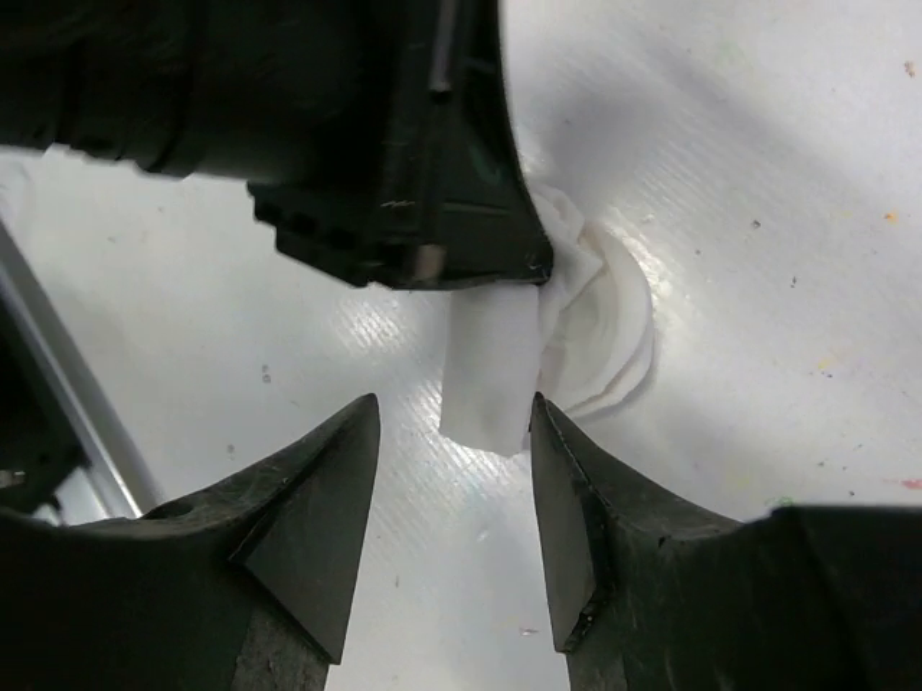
the plain white fabric sock at pixel (571,339) lateral displacement from the fingertips: 44mm to the right
the plain white fabric sock at pixel (571,339) depth along approach from the jaw tips: 67mm
